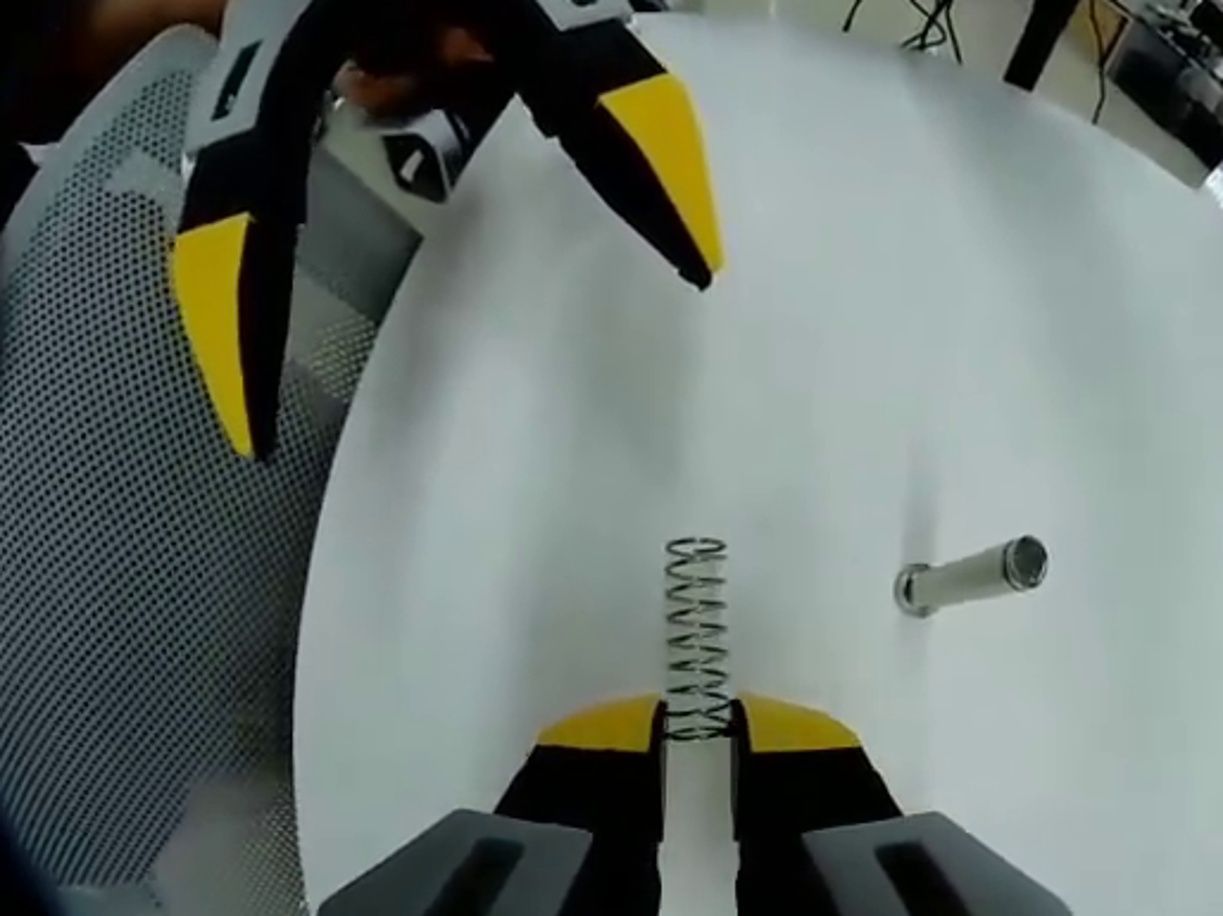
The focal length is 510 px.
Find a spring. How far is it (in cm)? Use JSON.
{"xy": [698, 619], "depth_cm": 14.0}
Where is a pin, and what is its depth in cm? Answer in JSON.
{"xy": [971, 574], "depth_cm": 10.3}
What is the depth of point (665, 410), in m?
0.160
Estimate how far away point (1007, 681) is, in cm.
13.1
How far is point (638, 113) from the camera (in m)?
0.085
